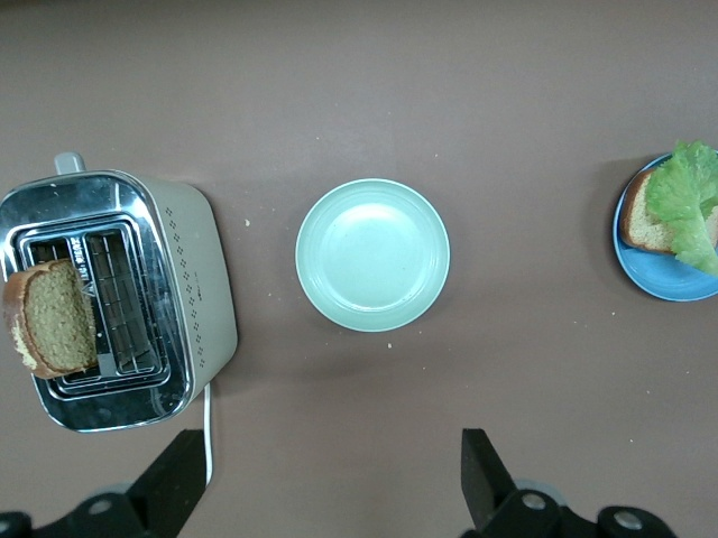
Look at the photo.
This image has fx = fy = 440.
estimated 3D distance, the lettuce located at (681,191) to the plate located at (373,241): 38.1 cm.
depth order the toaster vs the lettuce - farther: The lettuce.
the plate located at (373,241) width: 19.9 cm.
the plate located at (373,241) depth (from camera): 57.7 cm.
